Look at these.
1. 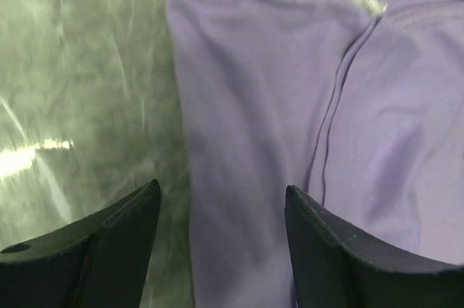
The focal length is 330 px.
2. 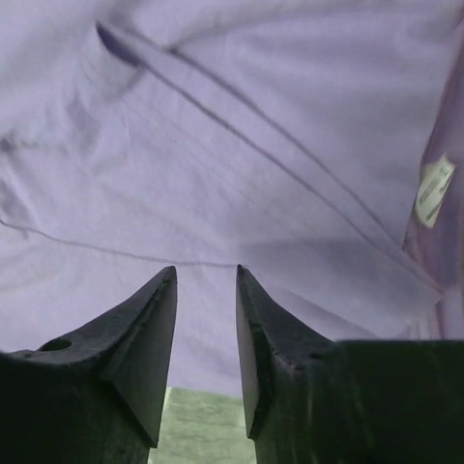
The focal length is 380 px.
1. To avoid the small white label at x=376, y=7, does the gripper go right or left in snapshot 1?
Left
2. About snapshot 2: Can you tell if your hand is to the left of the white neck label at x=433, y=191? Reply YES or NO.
YES
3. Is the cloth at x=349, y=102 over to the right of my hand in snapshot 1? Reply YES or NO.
YES
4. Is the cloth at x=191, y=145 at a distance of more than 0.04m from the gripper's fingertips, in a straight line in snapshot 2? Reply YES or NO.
YES
